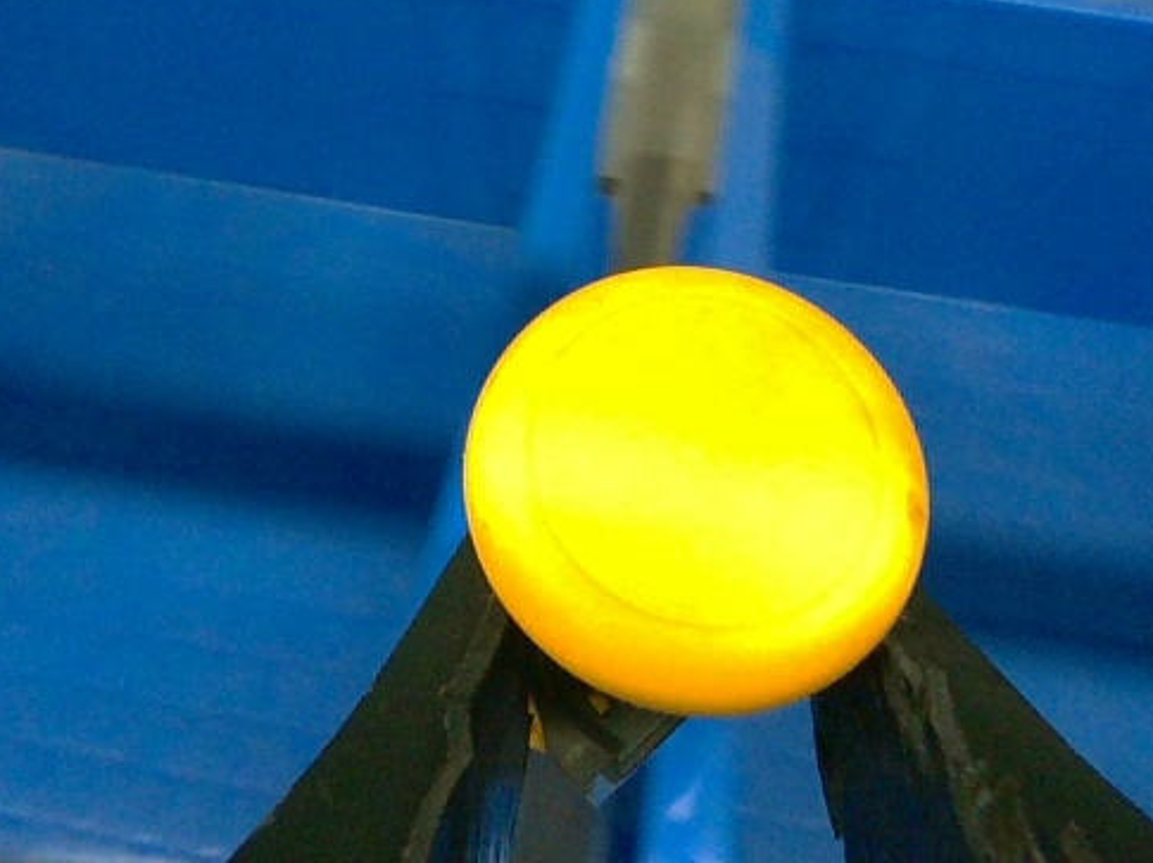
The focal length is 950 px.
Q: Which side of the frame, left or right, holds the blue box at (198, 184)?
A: Left
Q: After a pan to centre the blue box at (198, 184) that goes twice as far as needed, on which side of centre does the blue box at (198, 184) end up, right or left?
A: Right
